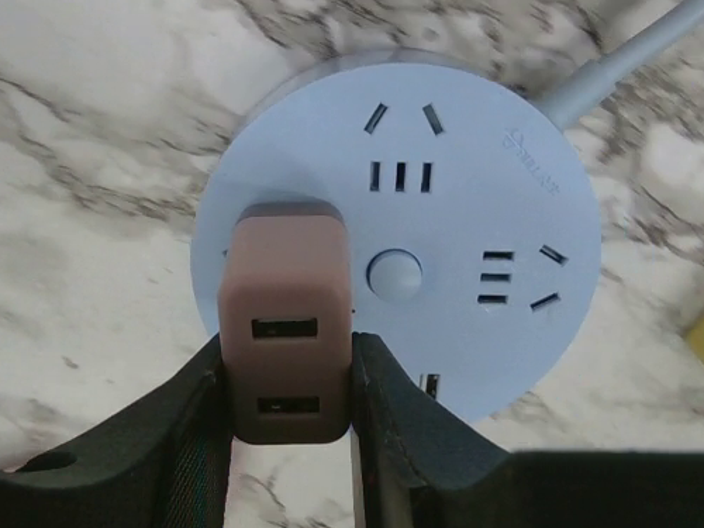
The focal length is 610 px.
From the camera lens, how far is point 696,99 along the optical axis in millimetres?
175

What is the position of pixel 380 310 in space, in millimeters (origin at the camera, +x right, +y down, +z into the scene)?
(8, 13, 165)

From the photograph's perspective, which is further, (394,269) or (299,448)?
(299,448)

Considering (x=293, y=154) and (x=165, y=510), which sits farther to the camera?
(x=293, y=154)

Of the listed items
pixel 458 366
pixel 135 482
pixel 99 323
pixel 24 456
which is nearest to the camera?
pixel 135 482

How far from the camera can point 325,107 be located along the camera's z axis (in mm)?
143

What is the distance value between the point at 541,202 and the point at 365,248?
45mm

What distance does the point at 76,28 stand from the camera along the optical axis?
0.532 feet

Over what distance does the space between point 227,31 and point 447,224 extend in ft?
0.258

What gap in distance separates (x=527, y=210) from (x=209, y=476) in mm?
100

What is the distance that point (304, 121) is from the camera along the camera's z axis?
0.474 feet

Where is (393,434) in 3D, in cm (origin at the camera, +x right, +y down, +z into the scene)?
(0.6, 2.3, 8.4)

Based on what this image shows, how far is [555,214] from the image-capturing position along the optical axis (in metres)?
0.156

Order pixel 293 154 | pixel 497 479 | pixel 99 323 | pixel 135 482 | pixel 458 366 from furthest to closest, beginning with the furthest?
pixel 99 323 → pixel 458 366 → pixel 293 154 → pixel 135 482 → pixel 497 479

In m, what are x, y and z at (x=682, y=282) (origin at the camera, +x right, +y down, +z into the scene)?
(0.105, 0.006, 0.197)

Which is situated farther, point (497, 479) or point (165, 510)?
point (165, 510)

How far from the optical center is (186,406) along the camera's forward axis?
9.4cm

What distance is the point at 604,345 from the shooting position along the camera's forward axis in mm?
206

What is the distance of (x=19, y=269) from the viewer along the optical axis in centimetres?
19.0

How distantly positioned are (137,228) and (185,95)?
4.4 cm

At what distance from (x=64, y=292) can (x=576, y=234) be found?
0.156m

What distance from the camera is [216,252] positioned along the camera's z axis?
0.156 metres
